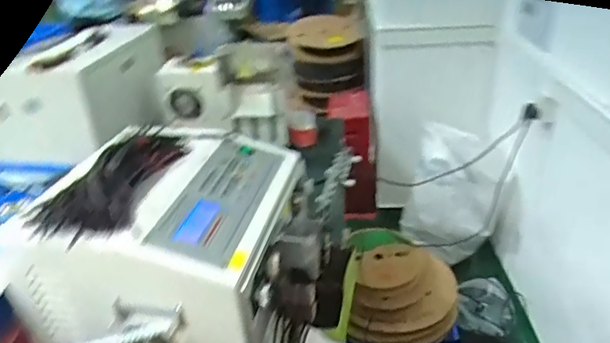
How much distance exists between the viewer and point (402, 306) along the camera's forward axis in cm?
160.0

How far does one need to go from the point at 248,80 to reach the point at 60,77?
51.1 cm

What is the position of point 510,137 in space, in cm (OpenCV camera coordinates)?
(56.8, -9.4, 143.6)

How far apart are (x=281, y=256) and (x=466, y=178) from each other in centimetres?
100.2

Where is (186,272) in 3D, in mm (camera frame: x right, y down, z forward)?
(-167, 144, 734)

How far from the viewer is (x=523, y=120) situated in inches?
53.96

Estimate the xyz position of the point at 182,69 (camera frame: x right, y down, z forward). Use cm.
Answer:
(-37.2, -31.0, 157.1)

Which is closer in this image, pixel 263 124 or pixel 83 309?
pixel 83 309

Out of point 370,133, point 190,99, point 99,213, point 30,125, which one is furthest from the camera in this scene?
point 370,133

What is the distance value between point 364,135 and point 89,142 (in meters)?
1.12

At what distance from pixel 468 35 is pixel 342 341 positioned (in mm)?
934

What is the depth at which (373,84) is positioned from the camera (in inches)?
92.65

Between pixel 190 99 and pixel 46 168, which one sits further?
pixel 190 99

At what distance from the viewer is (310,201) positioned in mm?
1051

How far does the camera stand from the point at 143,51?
166.0 cm

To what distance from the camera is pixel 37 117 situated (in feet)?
4.69

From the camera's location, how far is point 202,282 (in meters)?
0.73

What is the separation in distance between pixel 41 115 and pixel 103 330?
847 mm

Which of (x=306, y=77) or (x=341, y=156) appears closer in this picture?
(x=341, y=156)

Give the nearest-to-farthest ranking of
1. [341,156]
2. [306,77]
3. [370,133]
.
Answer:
[341,156] < [370,133] < [306,77]

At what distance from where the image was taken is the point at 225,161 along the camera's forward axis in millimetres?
971

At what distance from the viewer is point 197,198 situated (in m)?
0.86

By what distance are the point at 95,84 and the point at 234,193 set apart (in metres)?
0.70
